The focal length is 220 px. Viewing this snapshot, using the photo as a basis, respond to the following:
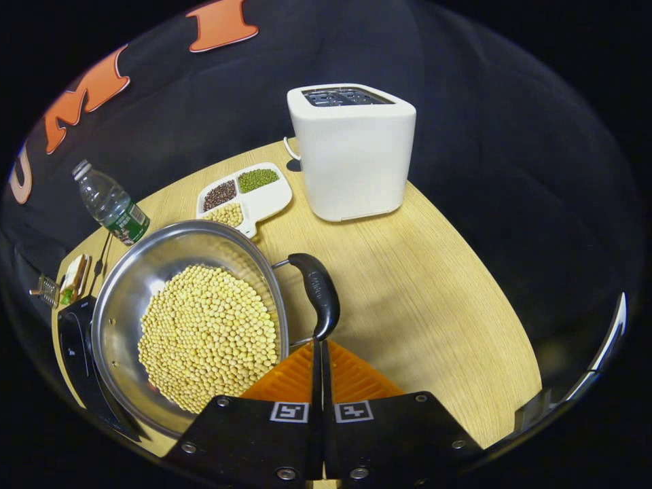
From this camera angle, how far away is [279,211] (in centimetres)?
28.8

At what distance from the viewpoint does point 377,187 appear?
0.211 m

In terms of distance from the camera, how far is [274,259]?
24.1 cm

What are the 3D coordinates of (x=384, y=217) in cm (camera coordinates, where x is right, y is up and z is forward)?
(7.1, 3.7, 25.9)

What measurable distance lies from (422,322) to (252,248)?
170mm

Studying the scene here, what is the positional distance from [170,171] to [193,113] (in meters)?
0.206

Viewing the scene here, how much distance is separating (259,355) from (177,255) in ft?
0.566

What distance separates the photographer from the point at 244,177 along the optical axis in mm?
342

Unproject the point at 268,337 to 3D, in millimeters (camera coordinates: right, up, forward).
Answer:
(-51, -96, 175)

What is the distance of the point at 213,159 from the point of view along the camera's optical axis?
49.3cm

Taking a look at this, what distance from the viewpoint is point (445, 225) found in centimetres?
23.9

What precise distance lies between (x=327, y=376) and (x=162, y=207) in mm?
472

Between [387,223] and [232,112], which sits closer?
[387,223]

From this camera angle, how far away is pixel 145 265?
0.689 feet

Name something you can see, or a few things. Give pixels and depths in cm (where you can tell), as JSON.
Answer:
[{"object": "induction cooktop", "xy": [78, 353]}, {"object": "pot", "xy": [190, 326], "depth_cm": 19.0}, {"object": "wooden table", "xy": [424, 285], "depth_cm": 19.6}]

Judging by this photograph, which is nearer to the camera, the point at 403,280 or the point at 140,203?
the point at 403,280

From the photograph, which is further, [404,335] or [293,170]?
[293,170]

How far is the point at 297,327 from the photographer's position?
0.187 meters
